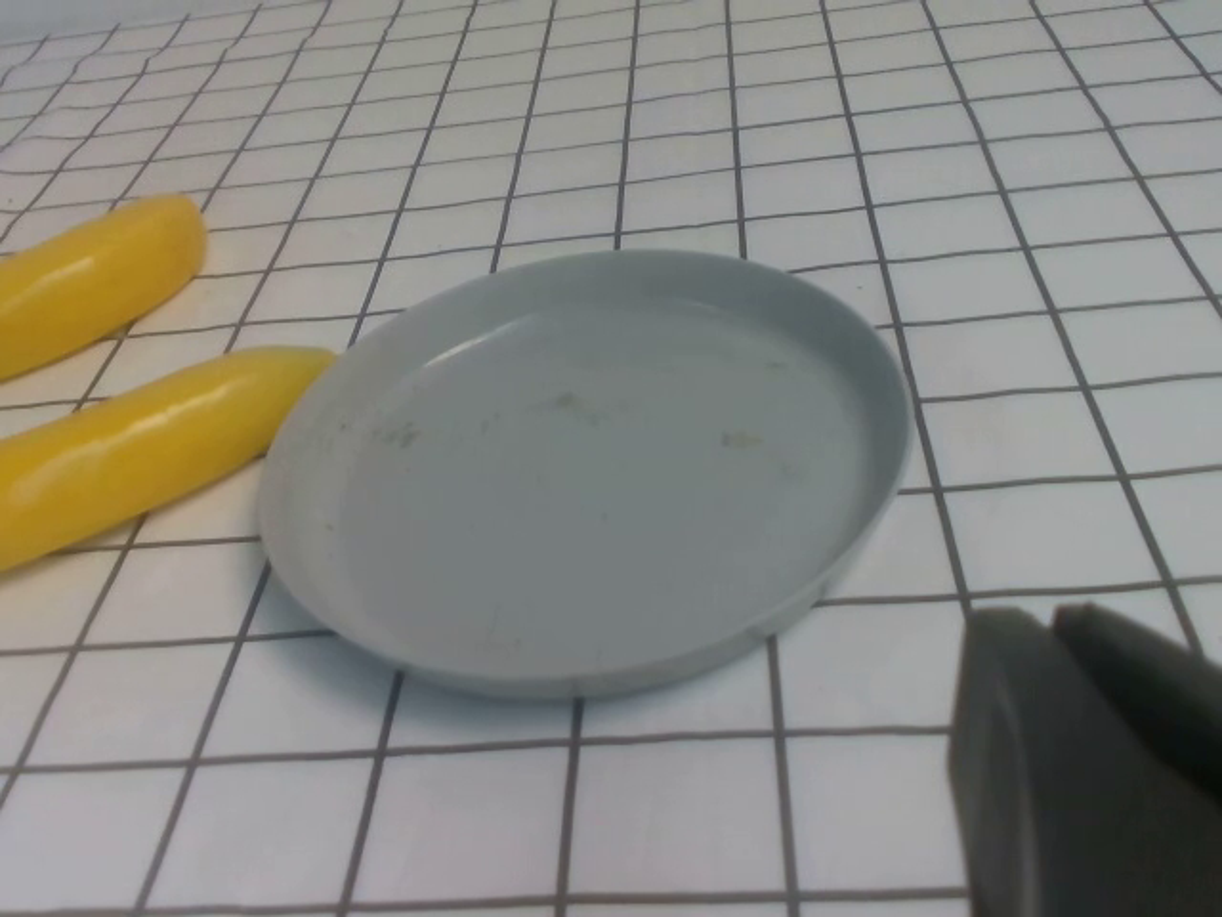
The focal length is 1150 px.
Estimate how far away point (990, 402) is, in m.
0.357
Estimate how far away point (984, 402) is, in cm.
35.7
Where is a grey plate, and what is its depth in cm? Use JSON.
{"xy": [575, 461], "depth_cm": 36.1}
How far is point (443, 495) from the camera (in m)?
0.358
